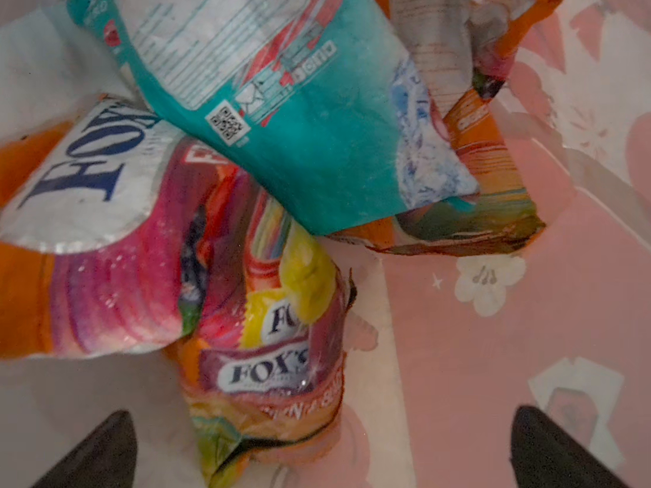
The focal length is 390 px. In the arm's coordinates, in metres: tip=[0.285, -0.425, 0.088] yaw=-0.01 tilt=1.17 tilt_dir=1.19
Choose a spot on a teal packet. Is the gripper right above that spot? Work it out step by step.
Teal packet: pixel (261, 55)
Where the gripper would land: (184, 443)
Error right in the picture ~ -0.033 m, ignoring height (the point only appears right of the landing spot because of the viewpoint)
Error up in the picture ~ 0.086 m
Picture right, in the arm's axes = (cos(yaw), sin(yaw)) = (cos(-0.01), sin(-0.01)) = (1.000, -0.010)
Picture up, in the arm's axes = (-sin(yaw), cos(yaw)) = (0.010, 1.000)
Move = error right * picture right + error up * picture up = -0.033 * (1.000, -0.010) + 0.086 * (0.010, 1.000) = (-0.032, 0.086) m
Goal = tip + move = (0.285, -0.425) + (-0.032, 0.086) = (0.253, -0.339) m
Distance to move = sqrt((-0.032)**2 + 0.086**2) = 0.092 m
Lined up (within 0.02 m)? 0.092 >= 0.02, so no
